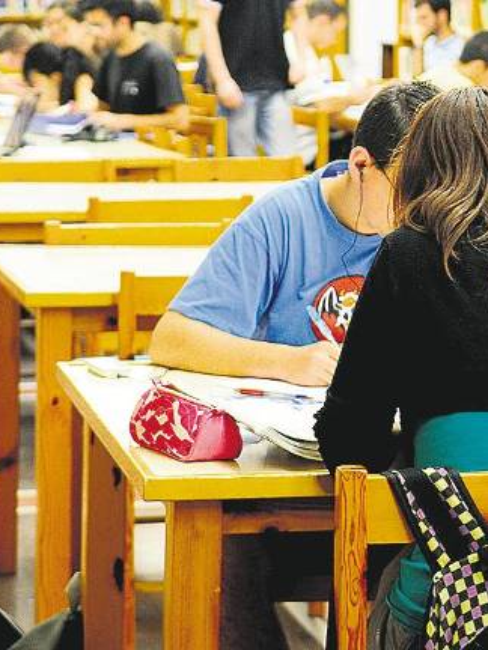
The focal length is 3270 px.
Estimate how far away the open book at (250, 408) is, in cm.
409.6
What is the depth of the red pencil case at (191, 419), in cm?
373.1
